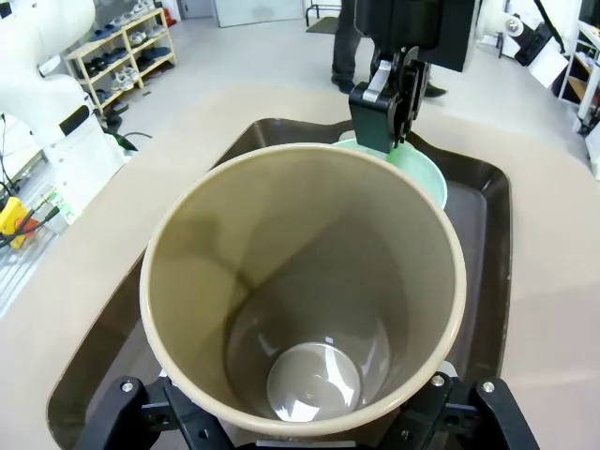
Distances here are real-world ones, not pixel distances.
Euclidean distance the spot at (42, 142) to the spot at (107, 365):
40.0 cm
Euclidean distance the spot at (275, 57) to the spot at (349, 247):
288.9 cm
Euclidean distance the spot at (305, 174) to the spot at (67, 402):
24.8 cm
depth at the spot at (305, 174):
12.7 cm
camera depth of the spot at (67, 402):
19.4 cm
